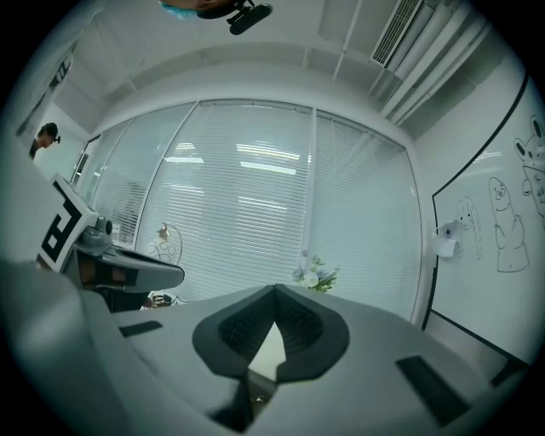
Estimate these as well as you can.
How far from the camera would you say pixel (x=225, y=149) is (centimetres)? 78.2 centimeters
How far from the camera would you say pixel (x=301, y=278) is (centimetres)? 46.5 centimeters
How far from the camera would you say pixel (x=371, y=185) is (centimetres)? 78.2 centimeters
How far from the camera would you say pixel (x=285, y=186) is (centimetres)? 74.5 centimeters
